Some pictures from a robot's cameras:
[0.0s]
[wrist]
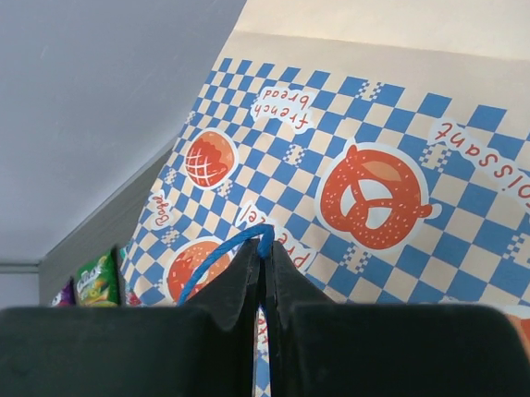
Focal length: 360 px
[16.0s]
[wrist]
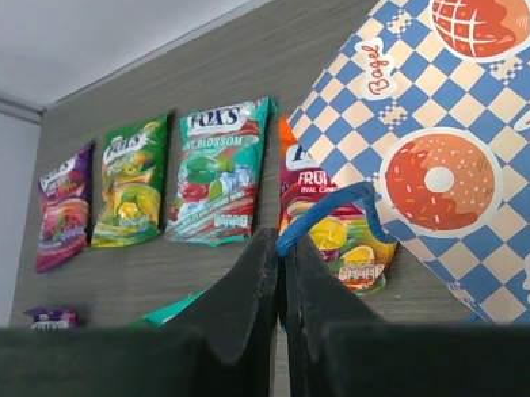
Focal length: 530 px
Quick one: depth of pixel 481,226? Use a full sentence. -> The image puts pixel 481,226 at a depth of 19.8 centimetres.
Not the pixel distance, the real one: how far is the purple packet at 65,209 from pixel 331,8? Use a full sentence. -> Taking depth into account, the purple packet at 65,209 and pixel 331,8 are 45.8 centimetres apart.
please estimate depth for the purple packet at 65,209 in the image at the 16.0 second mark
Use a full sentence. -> The range from the camera to the purple packet at 65,209 in the image at the 16.0 second mark is 74.9 centimetres.
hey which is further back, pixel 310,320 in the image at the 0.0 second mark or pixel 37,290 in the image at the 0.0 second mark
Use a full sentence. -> Comparing pixel 310,320 in the image at the 0.0 second mark with pixel 37,290 in the image at the 0.0 second mark, the object at greater depth is pixel 37,290 in the image at the 0.0 second mark.
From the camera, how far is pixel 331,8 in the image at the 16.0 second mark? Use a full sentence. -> The distance between the lens and pixel 331,8 in the image at the 16.0 second mark is 52.5 centimetres.
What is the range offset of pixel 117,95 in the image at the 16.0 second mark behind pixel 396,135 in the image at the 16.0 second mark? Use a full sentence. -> The additional distance from the camera to pixel 117,95 in the image at the 16.0 second mark, beyond pixel 396,135 in the image at the 16.0 second mark, is 55.7 centimetres.
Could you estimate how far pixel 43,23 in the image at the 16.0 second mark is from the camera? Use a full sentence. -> The distance between the lens and pixel 43,23 in the image at the 16.0 second mark is 70.7 centimetres.
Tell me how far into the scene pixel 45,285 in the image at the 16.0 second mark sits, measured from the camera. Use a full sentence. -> The z-distance from the camera to pixel 45,285 in the image at the 16.0 second mark is 80.5 centimetres.
